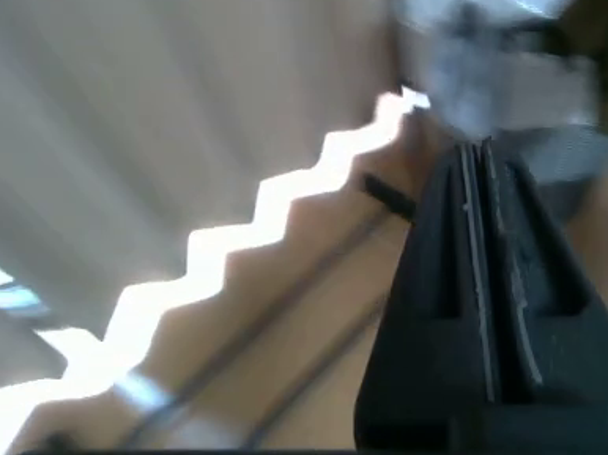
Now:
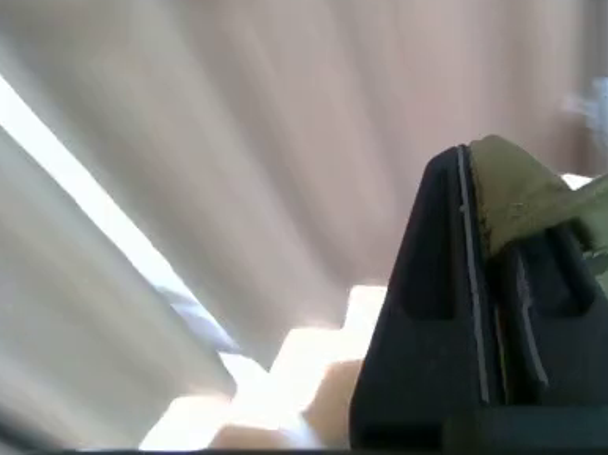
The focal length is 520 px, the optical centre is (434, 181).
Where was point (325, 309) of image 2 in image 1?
[162, 259]
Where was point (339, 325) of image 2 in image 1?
[179, 273]
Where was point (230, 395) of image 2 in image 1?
[59, 372]
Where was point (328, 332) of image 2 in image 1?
[166, 283]
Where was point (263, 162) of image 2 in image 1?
[42, 89]
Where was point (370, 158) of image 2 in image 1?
[176, 77]
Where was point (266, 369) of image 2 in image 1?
[100, 336]
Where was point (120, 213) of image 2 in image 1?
out of view
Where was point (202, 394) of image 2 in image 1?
[21, 379]
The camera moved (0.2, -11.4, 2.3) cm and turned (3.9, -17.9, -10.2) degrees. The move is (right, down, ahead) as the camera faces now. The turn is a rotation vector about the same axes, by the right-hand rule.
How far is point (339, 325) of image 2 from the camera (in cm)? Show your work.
Match in image 1: (179, 273)
Lens distortion: small
With the camera's turn undone = (179, 273) rotated by (-3.9, 17.9, 10.2) degrees = (343, 270)
Disparity in y = 270 − 325 = -55 px
Pixels from centre = 270 − 181 = 89 px
Depth = (focal length × move down − pixels from centre × move ahead) ÷ disparity = (520 × (-11.4) − 89 × 2.3) ÷ (-55) = (-5928 − 204.7) ÷ (-55) = -6132.7 ÷ (-55) = 111.5 cm
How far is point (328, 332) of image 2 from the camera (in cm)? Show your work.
Match in image 1: (166, 283)
Lens distortion: small
With the camera's turn undone = (166, 283) rotated by (-3.9, 17.9, 10.2) degrees = (331, 276)
Disparity in y = 276 − 332 = -56 px
Pixels from centre = 276 − 181 = 95 px
Depth = (focal length × move down − pixels from centre × move ahead) ÷ disparity = (520 × (-11.4) − 95 × 2.3) ÷ (-56) = (-5928 − 218.5) ÷ (-56) = -6146.5 ÷ (-56) = 109.8 cm
